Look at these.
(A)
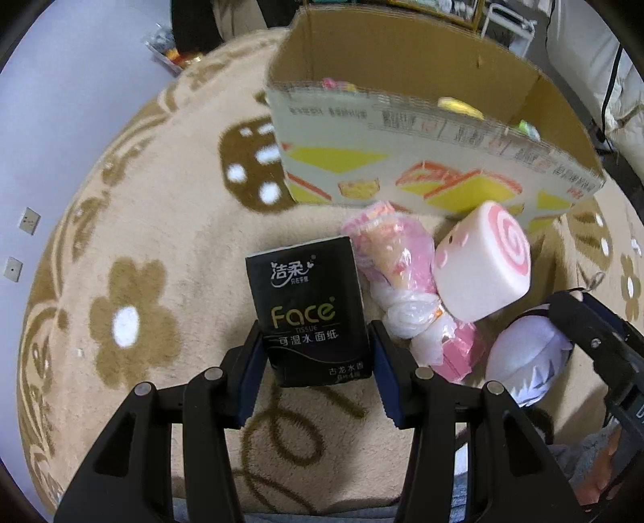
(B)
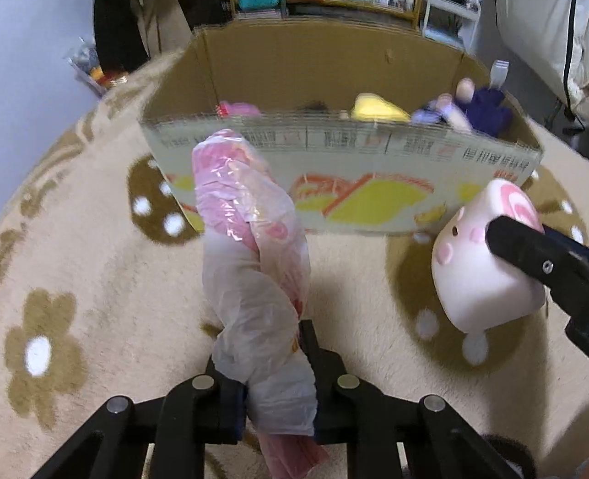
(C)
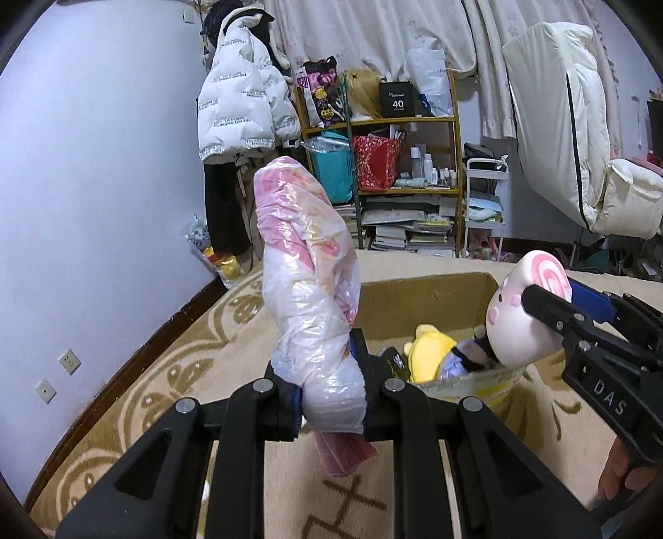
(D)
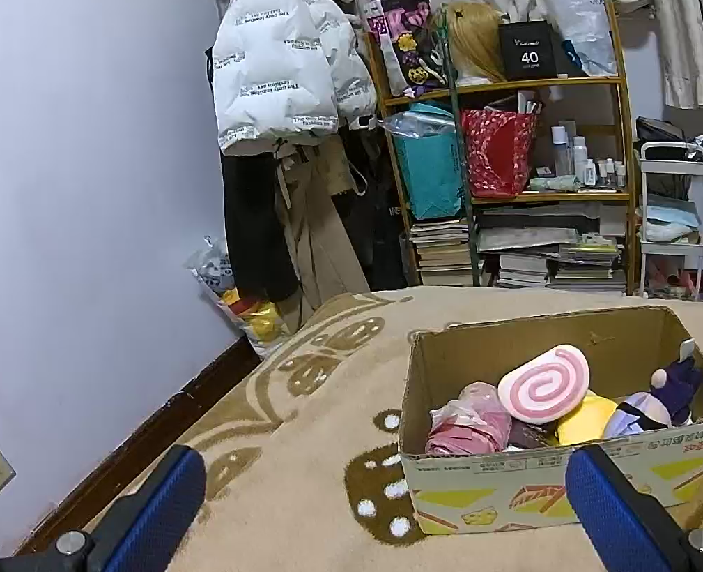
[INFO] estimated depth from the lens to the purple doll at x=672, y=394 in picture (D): 9.5 inches
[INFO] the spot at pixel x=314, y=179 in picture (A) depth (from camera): 6.1 inches
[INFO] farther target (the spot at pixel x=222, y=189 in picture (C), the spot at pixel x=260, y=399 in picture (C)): The spot at pixel x=222, y=189 in picture (C)
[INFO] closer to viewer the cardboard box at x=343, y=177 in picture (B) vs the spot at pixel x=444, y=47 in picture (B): The cardboard box at x=343, y=177 in picture (B)
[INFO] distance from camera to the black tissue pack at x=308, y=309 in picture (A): 3.9 inches
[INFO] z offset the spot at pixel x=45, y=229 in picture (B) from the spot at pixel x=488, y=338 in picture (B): 1.3 inches
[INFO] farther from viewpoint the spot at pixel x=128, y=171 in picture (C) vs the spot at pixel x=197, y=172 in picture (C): The spot at pixel x=197, y=172 in picture (C)
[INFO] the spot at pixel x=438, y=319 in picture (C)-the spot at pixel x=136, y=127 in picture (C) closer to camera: The spot at pixel x=438, y=319 in picture (C)
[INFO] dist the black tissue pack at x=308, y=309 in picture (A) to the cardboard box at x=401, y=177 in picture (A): 3.9 inches
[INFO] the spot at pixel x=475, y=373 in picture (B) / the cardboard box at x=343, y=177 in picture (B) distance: 6.7 inches
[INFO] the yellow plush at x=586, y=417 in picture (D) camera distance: 12.2 inches
